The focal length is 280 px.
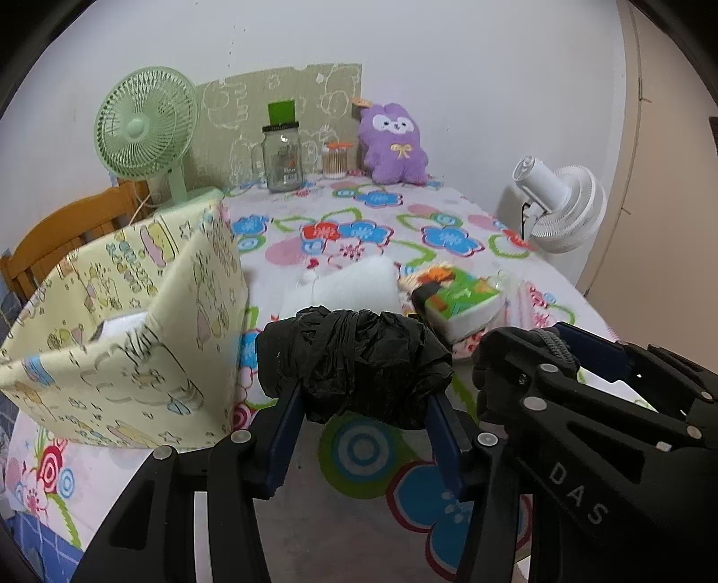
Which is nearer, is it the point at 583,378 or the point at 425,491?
the point at 425,491

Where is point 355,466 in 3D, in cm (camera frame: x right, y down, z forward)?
(-0.4, 8.5, 13.6)

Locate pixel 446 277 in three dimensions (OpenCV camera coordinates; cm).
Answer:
(6.7, -2.9, 21.2)

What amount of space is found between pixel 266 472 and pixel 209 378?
0.256ft

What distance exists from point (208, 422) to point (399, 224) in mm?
326

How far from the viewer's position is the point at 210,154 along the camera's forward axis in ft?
1.656

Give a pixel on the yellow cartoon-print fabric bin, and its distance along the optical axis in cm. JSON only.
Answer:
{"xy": [135, 328], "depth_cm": 7.8}

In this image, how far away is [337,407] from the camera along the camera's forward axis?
0.108 metres

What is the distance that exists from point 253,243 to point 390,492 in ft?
1.035

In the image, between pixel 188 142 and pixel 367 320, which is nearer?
pixel 367 320

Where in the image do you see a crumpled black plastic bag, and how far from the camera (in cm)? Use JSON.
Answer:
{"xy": [355, 359], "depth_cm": 10.9}

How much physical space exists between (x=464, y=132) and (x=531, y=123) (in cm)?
25.6

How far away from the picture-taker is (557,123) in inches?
22.21

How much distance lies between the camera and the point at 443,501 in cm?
11.8

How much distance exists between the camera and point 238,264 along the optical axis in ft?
0.677

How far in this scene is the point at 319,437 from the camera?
15.0 centimetres

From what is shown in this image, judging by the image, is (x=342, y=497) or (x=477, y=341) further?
(x=477, y=341)

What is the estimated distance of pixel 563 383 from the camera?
0.067 m

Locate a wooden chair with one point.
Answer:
(59,233)

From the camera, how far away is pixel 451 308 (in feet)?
0.597
